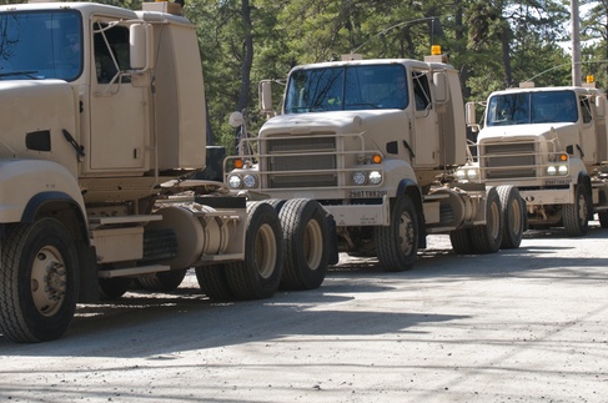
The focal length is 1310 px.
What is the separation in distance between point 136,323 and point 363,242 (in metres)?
6.17

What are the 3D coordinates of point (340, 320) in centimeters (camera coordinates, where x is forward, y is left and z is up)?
(1194, -33, -107)

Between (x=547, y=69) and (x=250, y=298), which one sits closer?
(x=250, y=298)

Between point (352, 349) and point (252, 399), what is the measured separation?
2152mm

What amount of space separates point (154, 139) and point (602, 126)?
629 inches

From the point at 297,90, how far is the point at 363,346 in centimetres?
932

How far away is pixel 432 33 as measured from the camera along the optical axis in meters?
53.6

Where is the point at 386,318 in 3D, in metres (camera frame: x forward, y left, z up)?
(11.99, -0.75, -1.06)

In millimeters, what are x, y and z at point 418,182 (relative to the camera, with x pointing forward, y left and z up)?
(18979, -1663, 275)

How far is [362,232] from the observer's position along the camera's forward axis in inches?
700

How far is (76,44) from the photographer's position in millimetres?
11633

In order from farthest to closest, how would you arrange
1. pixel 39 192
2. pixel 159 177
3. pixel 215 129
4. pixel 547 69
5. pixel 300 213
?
pixel 215 129 → pixel 547 69 → pixel 300 213 → pixel 159 177 → pixel 39 192

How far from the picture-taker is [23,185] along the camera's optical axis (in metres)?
10.3

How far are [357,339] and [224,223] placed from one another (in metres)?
3.22

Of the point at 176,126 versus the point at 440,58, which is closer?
the point at 176,126

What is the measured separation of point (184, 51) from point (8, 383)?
5125 millimetres

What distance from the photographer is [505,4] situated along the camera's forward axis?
55.2 m

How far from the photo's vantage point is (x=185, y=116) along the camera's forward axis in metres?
12.8

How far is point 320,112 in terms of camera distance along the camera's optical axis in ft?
60.9

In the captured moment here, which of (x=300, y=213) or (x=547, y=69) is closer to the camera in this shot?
(x=300, y=213)

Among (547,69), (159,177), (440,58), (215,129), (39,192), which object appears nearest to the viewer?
(39,192)

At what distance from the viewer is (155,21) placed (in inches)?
496

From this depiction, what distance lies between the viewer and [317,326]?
11501 mm
